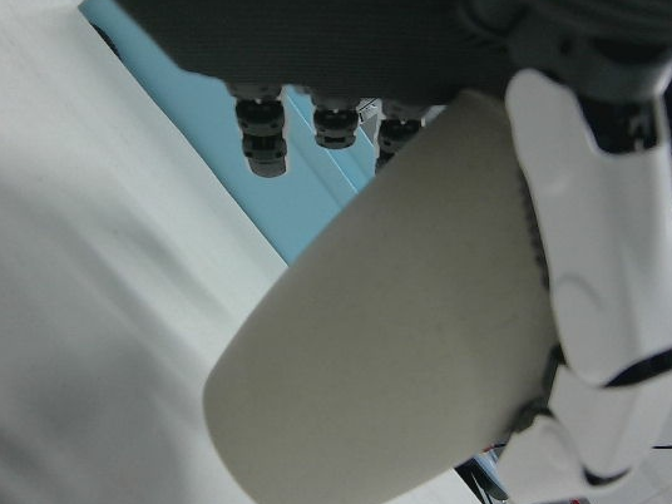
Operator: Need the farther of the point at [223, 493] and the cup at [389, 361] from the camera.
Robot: point at [223, 493]
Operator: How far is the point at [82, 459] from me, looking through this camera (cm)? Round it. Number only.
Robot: 16
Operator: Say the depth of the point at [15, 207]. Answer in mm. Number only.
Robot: 204
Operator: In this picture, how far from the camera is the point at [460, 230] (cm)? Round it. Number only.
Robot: 10
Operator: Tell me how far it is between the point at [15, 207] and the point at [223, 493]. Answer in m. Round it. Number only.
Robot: 0.13
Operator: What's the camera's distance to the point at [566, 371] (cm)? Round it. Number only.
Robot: 9
